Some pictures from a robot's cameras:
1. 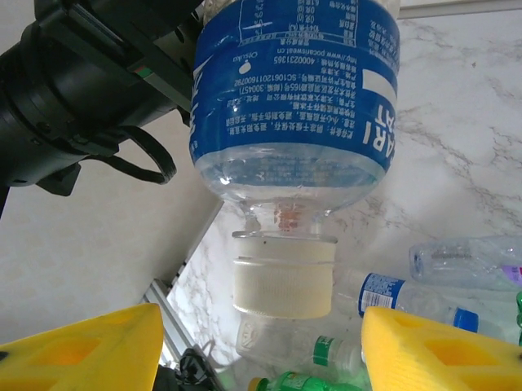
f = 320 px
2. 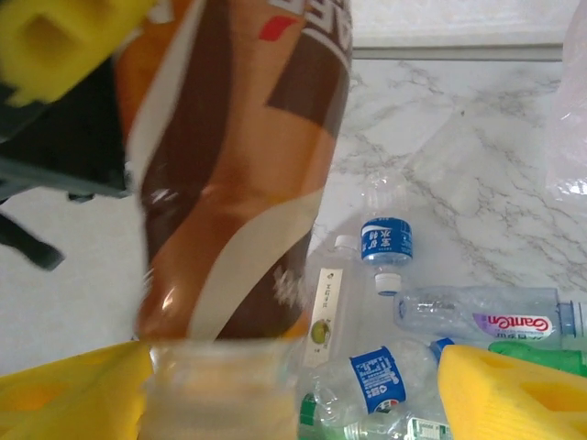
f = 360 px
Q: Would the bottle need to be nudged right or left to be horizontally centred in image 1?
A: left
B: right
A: A
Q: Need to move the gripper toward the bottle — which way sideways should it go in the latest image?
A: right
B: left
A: A
